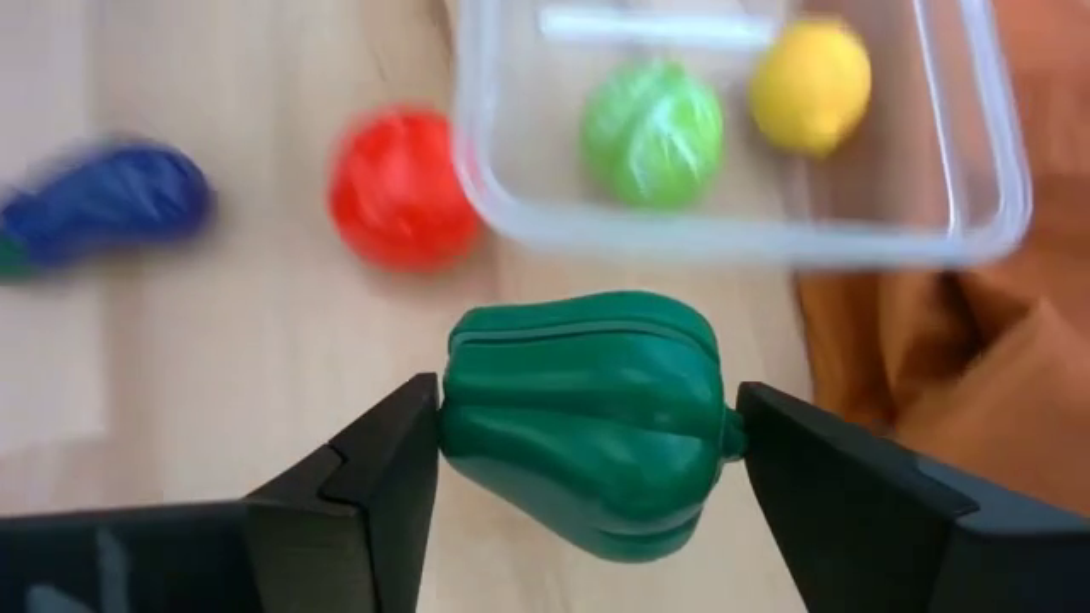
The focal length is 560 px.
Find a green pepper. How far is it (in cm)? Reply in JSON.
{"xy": [591, 428], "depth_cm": 9.3}
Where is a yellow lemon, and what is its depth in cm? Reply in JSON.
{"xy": [811, 77], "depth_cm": 20.2}
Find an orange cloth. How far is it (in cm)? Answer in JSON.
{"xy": [951, 349], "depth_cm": 19.6}
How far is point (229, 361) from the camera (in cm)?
19.2
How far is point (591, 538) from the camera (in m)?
0.099
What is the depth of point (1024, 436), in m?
0.162
